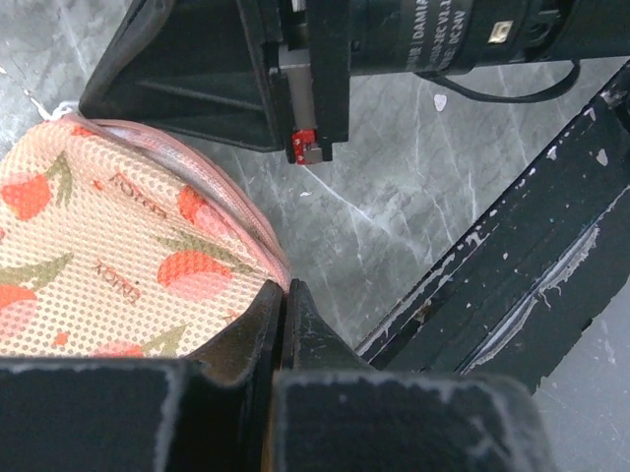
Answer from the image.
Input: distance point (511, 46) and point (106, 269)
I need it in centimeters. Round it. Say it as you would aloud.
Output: Sixteen centimetres.
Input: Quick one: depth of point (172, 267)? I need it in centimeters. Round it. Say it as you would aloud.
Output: Seventeen centimetres.
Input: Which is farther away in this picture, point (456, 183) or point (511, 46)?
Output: Point (456, 183).
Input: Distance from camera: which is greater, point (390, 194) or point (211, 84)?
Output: Point (390, 194).
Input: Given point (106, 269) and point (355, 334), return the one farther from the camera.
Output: Point (355, 334).
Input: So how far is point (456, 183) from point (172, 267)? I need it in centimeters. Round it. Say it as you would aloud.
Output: Eighteen centimetres.
